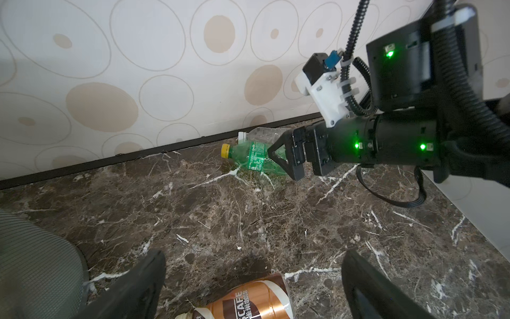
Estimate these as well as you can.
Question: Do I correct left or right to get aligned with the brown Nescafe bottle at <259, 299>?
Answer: From what I can see, right.

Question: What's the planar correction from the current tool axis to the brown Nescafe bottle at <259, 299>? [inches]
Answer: Move the gripper 0.4 inches right and 7.0 inches down.

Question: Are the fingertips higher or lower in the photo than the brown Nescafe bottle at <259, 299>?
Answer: The fingertips are higher in the photo.

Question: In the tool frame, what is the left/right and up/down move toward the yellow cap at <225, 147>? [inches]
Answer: In the gripper's frame, pointing the fingers straight at the yellow cap at <225, 147> calls for a shift of 2.2 inches left and 2.6 inches down.

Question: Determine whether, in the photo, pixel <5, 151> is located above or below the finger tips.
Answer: Pixel <5, 151> appears above the finger tips in the photo.

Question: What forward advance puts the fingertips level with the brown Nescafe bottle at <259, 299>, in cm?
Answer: 7.4 centimeters from the fingertips.

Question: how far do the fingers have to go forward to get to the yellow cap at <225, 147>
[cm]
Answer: Close to 29.7 centimeters.

